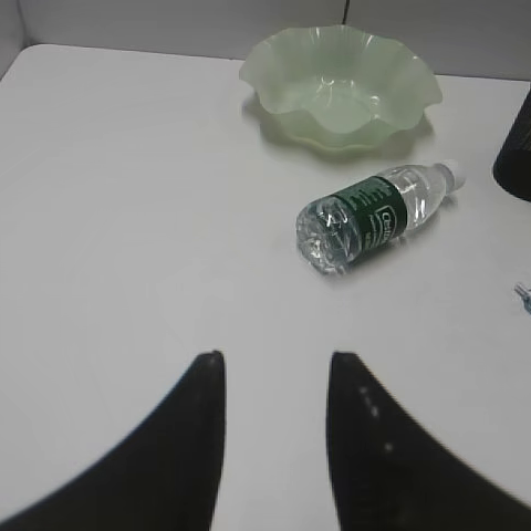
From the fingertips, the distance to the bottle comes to thirteen inches.
